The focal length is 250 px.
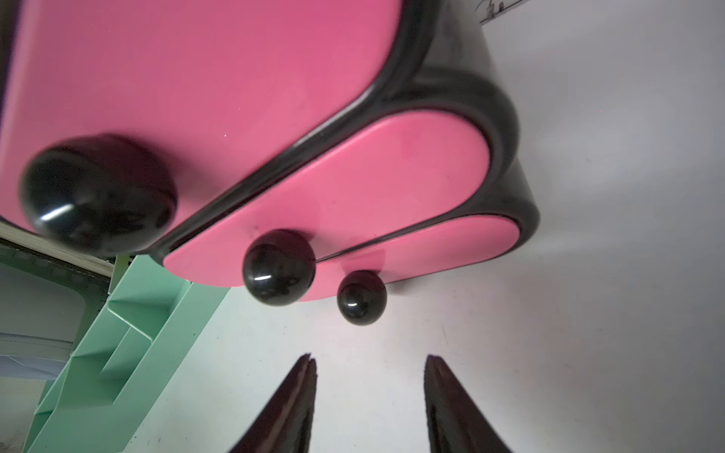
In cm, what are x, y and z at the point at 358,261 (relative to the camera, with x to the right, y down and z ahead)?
(-0.3, 1.8, 13.7)

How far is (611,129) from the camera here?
138mm

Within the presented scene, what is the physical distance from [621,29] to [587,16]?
27mm

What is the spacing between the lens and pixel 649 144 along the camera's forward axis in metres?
0.125

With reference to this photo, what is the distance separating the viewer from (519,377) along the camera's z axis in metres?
0.123

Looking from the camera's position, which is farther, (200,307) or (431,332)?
(200,307)

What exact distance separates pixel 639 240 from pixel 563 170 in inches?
1.87

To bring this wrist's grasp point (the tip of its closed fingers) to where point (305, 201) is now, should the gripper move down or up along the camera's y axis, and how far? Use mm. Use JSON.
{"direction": "up", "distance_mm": 58}

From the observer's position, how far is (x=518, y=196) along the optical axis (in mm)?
102

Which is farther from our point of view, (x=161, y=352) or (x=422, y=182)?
(x=161, y=352)

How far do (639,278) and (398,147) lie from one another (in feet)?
0.416

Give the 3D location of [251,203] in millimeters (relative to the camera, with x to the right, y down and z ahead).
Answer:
(-40, -7, 90)

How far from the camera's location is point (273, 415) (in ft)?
0.221

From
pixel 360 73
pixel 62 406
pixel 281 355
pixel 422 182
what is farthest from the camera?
pixel 62 406

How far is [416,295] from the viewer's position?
0.553ft

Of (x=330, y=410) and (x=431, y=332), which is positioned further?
(x=330, y=410)

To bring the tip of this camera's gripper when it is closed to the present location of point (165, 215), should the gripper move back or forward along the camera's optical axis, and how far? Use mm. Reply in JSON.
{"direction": "back", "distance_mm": 26}

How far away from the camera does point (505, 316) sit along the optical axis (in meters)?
0.134

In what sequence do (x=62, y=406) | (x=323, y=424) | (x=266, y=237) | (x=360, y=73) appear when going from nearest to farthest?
(x=360, y=73), (x=266, y=237), (x=323, y=424), (x=62, y=406)

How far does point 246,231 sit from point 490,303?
0.130 metres

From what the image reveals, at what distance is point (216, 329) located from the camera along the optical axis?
30.7cm

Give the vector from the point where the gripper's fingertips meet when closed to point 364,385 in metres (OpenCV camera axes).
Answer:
(-0.001, 0.048, 0.072)

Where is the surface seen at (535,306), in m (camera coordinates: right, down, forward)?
(0.087, 0.039, 0.129)

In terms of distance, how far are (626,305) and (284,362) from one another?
0.744 feet

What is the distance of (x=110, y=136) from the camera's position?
0.209 ft

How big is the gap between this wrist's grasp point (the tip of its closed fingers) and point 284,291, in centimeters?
4.2
